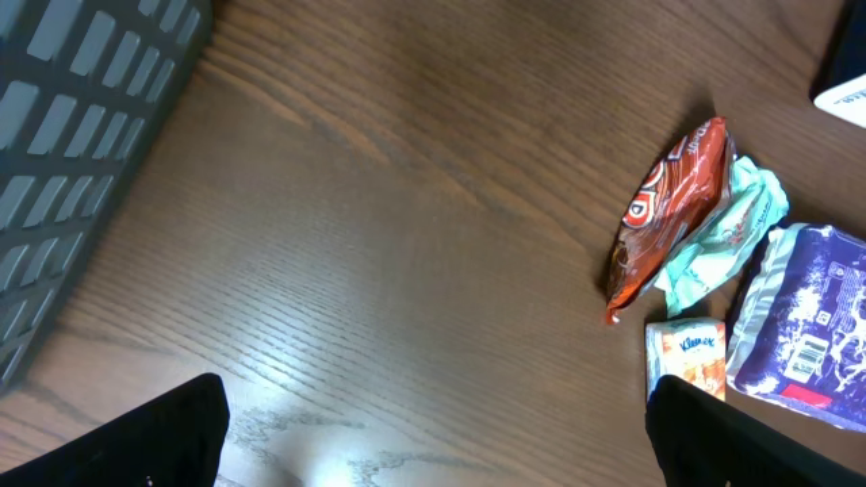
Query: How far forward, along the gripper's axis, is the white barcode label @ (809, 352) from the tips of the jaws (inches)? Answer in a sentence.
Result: The white barcode label @ (809, 352) lies ahead of the gripper tips, along the gripper axis, by 6.6 in.
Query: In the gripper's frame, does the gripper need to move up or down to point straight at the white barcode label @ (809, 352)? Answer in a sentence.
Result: For pointing at the white barcode label @ (809, 352), the required vertical shift in the gripper frame is down.
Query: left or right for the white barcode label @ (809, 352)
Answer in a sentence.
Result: Relative to the end effector, the white barcode label @ (809, 352) falls on the right.
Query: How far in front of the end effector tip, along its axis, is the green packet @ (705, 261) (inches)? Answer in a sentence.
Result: Only counting the approach direction, the green packet @ (705, 261) is forward of the fingertip plane by 7.7 in.
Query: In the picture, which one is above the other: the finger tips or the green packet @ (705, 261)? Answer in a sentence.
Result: In the picture, the green packet @ (705, 261) is above the finger tips.
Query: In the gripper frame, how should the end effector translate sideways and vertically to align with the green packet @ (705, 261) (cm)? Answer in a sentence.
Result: The alignment correction needed for the green packet @ (705, 261) in the tool frame is 18.7 cm right and 7.2 cm down.
